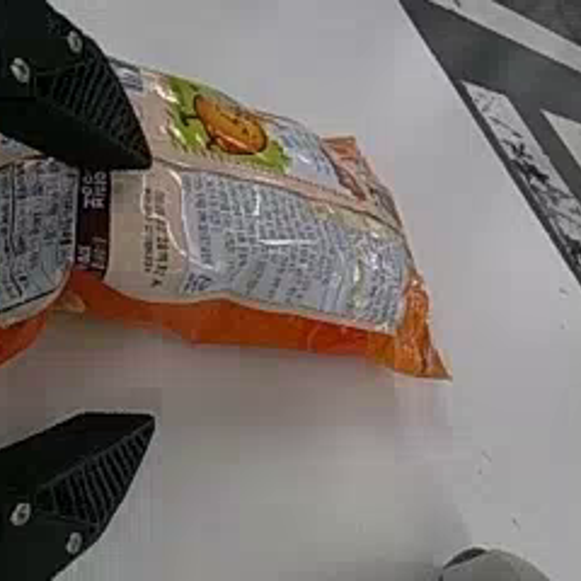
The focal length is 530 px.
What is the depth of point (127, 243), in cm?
17.2
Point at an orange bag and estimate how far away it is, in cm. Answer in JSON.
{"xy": [236, 248], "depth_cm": 19.5}
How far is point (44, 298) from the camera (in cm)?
16.6
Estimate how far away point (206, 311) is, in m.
0.21
